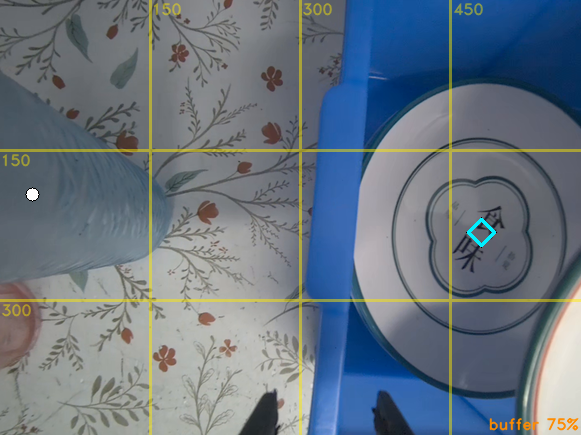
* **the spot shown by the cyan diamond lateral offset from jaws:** right by 0.115 metres
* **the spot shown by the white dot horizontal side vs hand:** left
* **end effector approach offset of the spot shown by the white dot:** 0.033 metres
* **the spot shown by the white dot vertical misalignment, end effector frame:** up by 0.060 metres
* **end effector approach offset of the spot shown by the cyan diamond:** 0.122 metres
